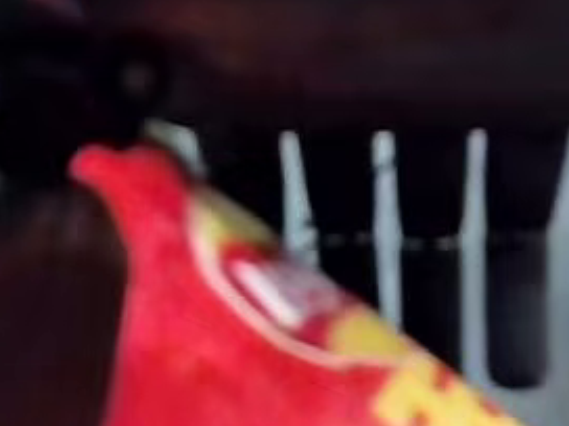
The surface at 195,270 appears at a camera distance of 9 cm.
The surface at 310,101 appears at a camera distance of 8 cm.
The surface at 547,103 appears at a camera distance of 7 cm.
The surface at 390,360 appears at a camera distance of 9 cm.
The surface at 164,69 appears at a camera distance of 7 cm.
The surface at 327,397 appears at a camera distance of 8 cm.
